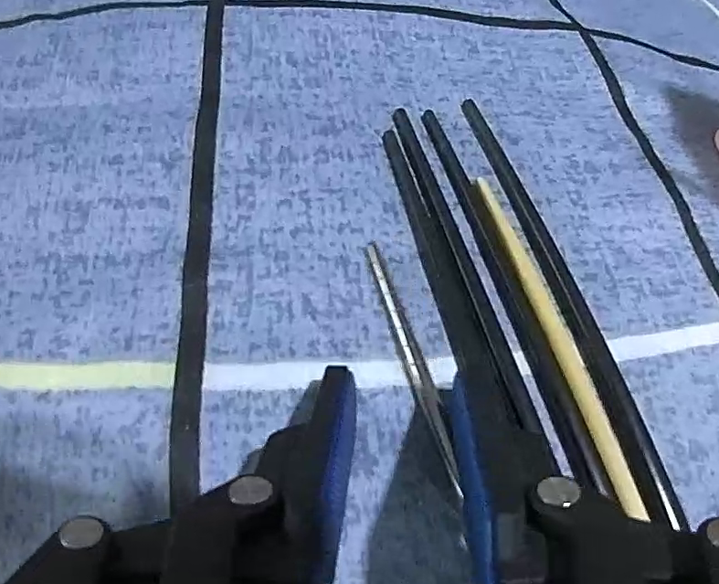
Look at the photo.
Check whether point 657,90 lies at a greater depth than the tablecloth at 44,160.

yes

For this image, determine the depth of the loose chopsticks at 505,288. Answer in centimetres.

14.9 centimeters

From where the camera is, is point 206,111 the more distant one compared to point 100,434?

yes

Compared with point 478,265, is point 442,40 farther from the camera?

yes

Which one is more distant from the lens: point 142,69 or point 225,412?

point 142,69

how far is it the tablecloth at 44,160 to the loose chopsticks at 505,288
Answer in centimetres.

14.3 centimeters

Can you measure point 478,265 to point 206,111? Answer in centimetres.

9.9 centimeters

